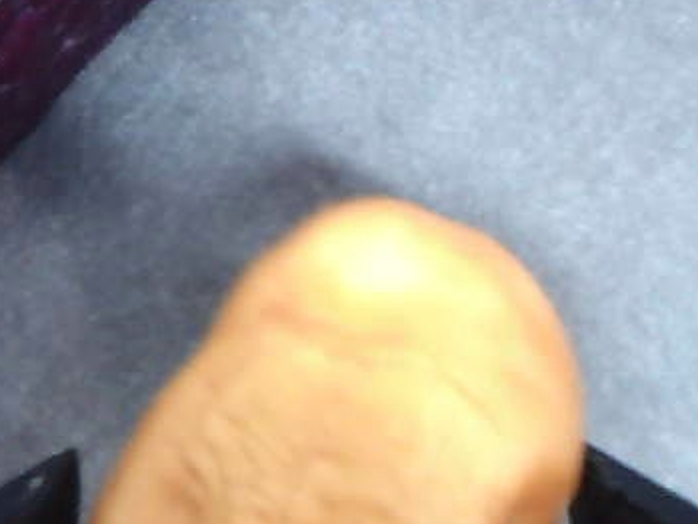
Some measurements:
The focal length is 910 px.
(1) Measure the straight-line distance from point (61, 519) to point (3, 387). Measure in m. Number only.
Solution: 0.049
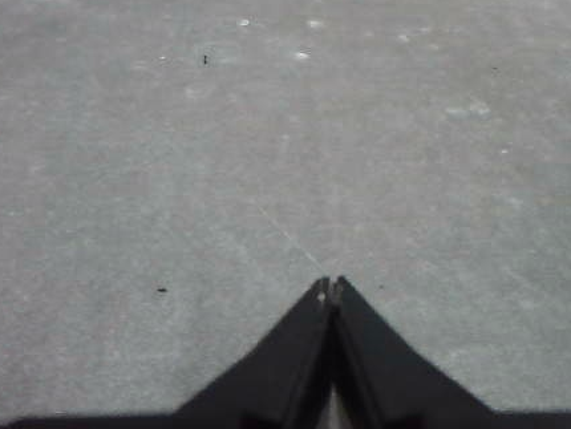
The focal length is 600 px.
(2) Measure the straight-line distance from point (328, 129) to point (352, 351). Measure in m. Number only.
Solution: 0.308
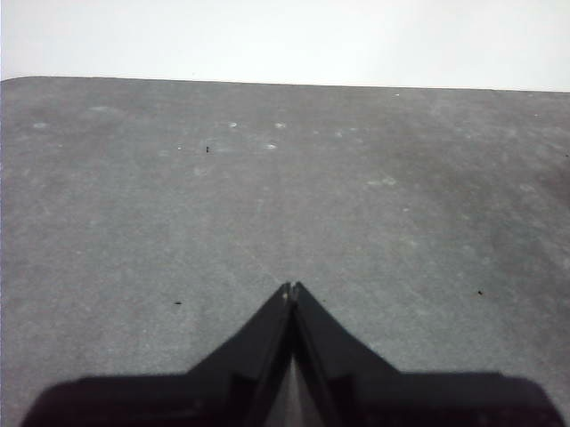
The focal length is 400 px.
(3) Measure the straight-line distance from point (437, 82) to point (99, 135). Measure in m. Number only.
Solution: 0.591
